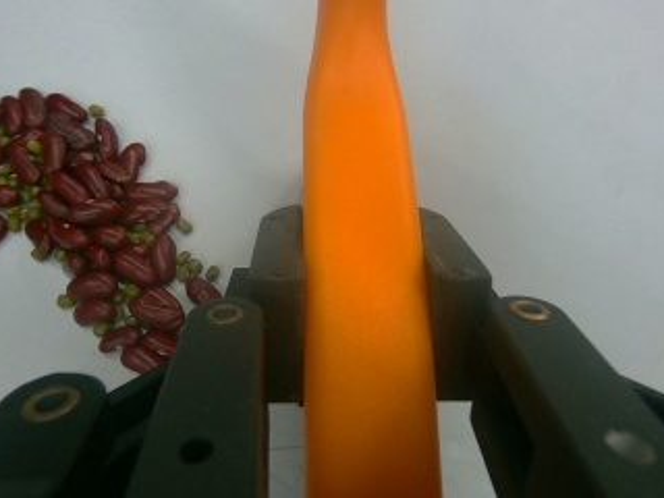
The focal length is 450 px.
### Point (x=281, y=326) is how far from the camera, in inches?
Approx. 2.9 in

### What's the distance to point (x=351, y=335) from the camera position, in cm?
Approx. 7.2 cm

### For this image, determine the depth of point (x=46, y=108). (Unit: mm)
Approx. 157 mm

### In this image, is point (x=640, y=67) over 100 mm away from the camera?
Yes

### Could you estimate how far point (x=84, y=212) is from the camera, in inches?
Approx. 5.7 in

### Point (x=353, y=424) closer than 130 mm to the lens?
Yes

